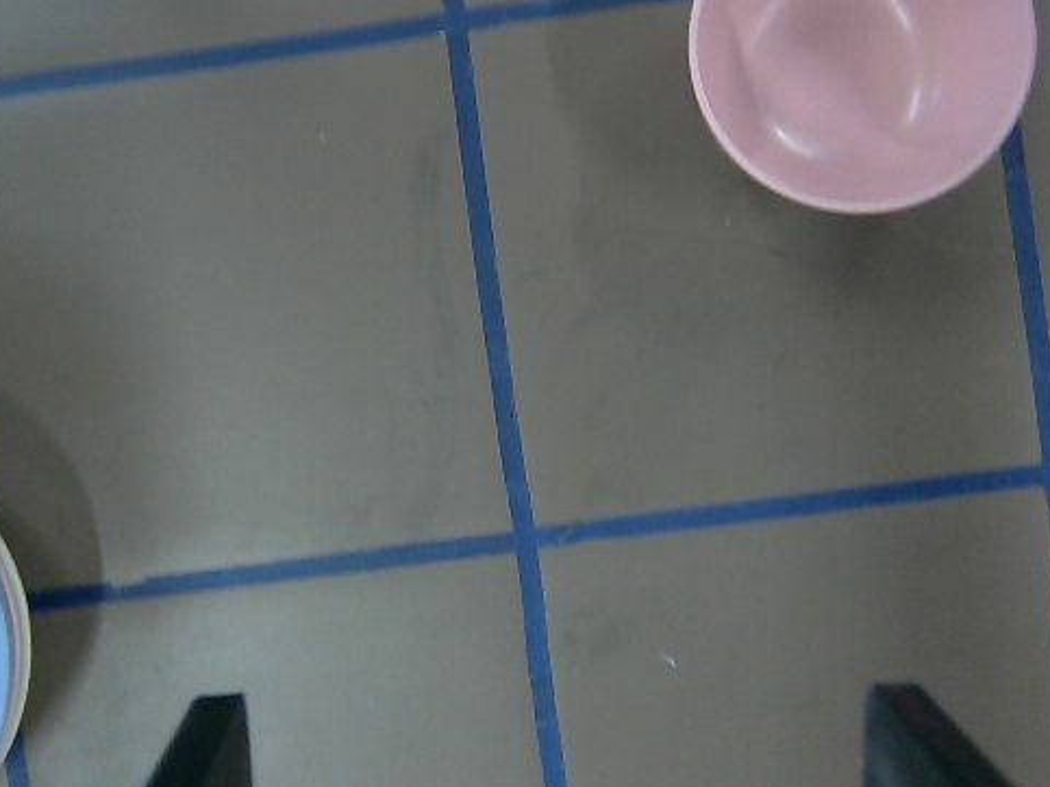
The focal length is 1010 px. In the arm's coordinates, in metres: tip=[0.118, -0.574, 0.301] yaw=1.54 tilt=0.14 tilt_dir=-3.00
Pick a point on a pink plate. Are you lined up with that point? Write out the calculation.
Pink plate: at (866, 27)
Going straight down, the gripper lands at: (522, 491)
Error right in the image ≈ 0.156 m
Error up in the image ≈ 0.202 m
Image right, in the arm's axes = (cos(yaw), sin(yaw)) = (cos(1.54), sin(1.54)) = (0.031, 1.000)
Image up, in the arm's axes = (-sin(yaw), cos(yaw)) = (-1.000, 0.031)
Move = error right × image right + error up × image up = 0.156 × (0.031, 1.000) + 0.202 × (-1.000, 0.031) = (-0.197, 0.162) m
New position = tip + move = (0.118, -0.574) + (-0.197, 0.162) = (-0.079, -0.412) m
Distance to move = √((-0.197)² + 0.162²) = 0.255 m
Lined up (within 0.02 m)? 0.255 ≥ 0.02, so no
